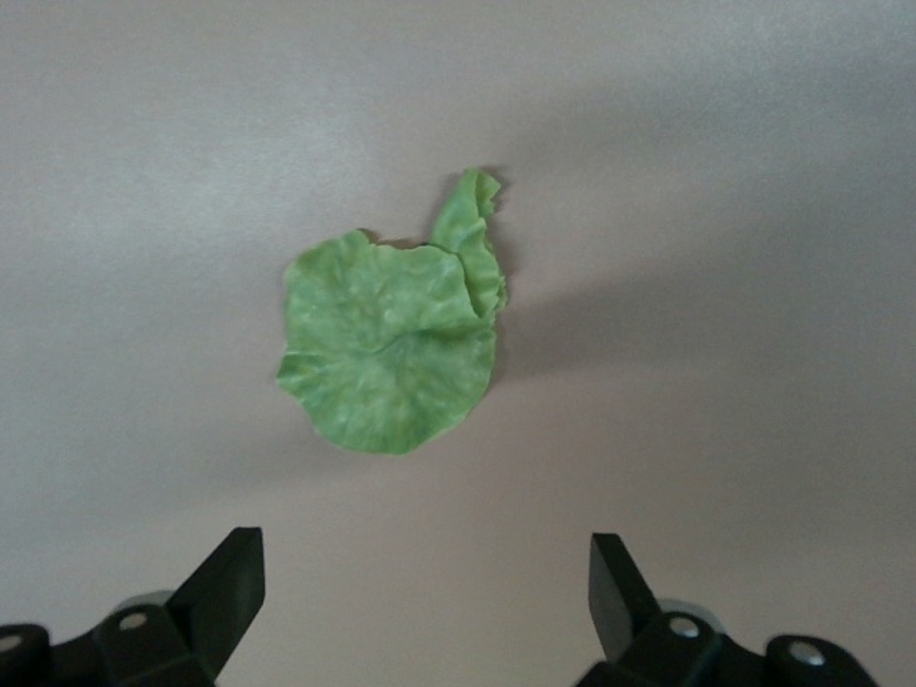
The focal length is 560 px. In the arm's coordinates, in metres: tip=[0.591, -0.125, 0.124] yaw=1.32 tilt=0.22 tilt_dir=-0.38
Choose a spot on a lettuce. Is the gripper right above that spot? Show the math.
Lettuce: at (390, 345)
Where the gripper would land: (447, 406)
Error right in the picture ≈ -0.027 m
Error up in the picture ≈ 0.032 m
Picture right, in the arm's axes = (cos(yaw), sin(yaw)) = (cos(1.32), sin(1.32)) = (0.248, 0.969)
Picture up, in the arm's axes = (-sin(yaw), cos(yaw)) = (-0.969, 0.248)
Move = error right · picture right + error up · picture up = -0.027 · (0.248, 0.969) + 0.032 · (-0.969, 0.248) = (-0.038, -0.018) m
Goal = tip + move = (0.591, -0.125) + (-0.038, -0.018) = (0.553, -0.143) m
Length of the move = √((-0.038)² + (-0.018)²) = 0.042 m
Lined up (within 0.02 m)? 0.042 ≥ 0.02, so no
